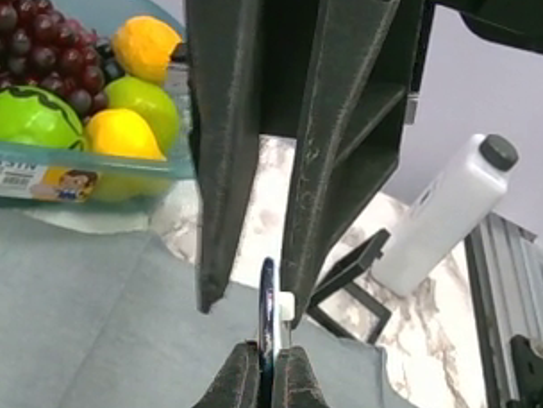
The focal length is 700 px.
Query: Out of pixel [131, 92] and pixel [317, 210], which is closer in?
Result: Pixel [317, 210].
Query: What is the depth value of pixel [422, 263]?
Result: 0.679 m.
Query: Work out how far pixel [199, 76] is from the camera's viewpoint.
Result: 0.164 m.
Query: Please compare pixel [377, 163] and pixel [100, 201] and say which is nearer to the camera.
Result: Pixel [377, 163].
